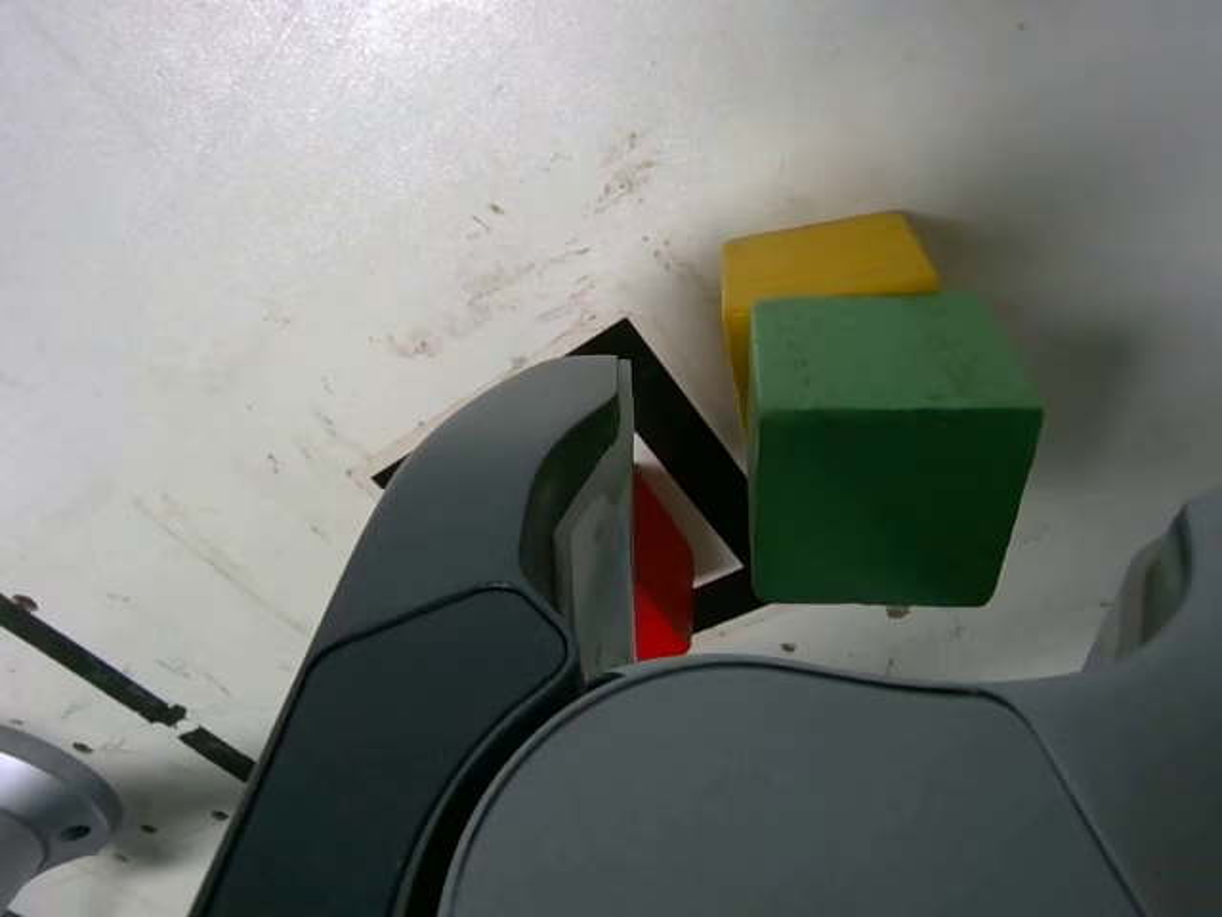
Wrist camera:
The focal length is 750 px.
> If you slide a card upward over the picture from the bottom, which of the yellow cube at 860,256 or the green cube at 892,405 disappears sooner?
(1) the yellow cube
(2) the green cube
(2)
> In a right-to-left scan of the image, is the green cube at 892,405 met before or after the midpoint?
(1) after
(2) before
(2)
